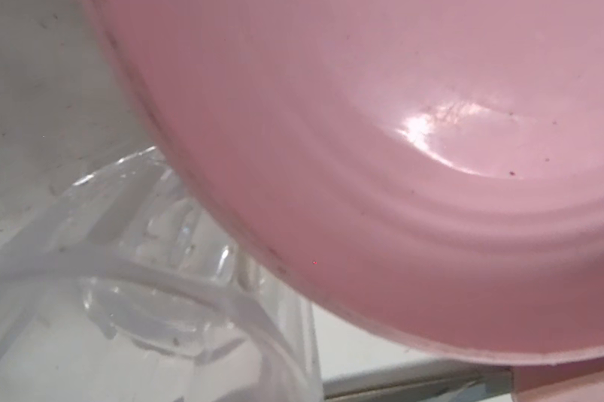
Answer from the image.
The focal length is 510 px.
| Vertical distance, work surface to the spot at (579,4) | 1.0 in. |
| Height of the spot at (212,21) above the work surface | 1.5 in. |
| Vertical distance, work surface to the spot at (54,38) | 0.0 in. |
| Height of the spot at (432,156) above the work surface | 1.1 in. |
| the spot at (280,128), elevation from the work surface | 1.4 in. |
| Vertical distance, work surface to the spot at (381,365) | 0.0 in. |
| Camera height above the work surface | 5.1 in. |
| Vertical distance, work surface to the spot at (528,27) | 1.0 in. |
